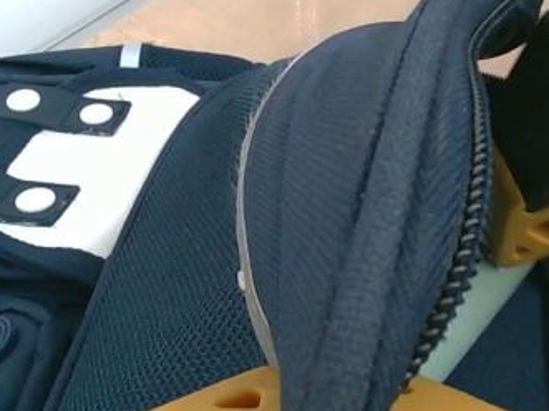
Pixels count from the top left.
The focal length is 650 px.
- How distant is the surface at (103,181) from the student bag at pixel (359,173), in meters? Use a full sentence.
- The real-world distance between the student bag at pixel (359,173) and the surface at (103,181) is approximately 0.191 meters.
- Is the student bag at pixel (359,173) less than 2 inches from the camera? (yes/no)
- No
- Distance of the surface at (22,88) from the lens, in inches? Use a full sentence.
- From where the picture was taken, the surface at (22,88) is about 11.9 inches away.
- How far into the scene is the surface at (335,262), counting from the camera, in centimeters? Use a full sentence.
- In camera coordinates, the surface at (335,262) has a depth of 7.0 centimeters.
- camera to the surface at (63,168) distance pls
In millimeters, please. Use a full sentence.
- The z-distance from the camera to the surface at (63,168) is 258 millimeters.
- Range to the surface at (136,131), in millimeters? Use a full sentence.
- In camera coordinates, the surface at (136,131) has a depth of 274 millimeters.
